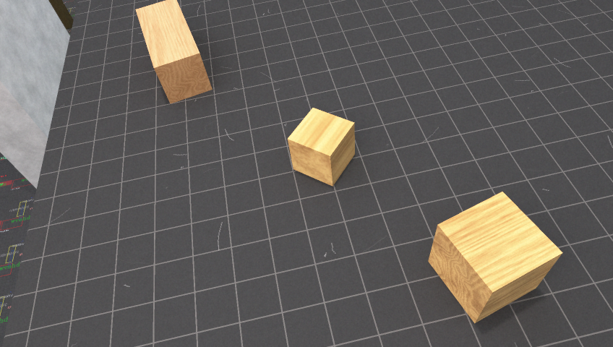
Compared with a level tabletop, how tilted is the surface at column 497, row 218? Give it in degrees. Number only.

0

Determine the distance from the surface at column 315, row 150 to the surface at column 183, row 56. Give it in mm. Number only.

155

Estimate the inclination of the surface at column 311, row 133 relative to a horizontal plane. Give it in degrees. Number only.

0

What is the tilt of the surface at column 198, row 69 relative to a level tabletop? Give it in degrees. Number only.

90

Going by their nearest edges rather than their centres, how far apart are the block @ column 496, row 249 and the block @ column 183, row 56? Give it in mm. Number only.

245

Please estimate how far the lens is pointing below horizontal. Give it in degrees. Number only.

52

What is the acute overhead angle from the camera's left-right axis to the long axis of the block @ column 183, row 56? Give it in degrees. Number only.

68

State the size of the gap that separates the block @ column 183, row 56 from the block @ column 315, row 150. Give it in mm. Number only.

118

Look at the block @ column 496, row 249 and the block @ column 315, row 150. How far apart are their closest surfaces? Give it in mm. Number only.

87

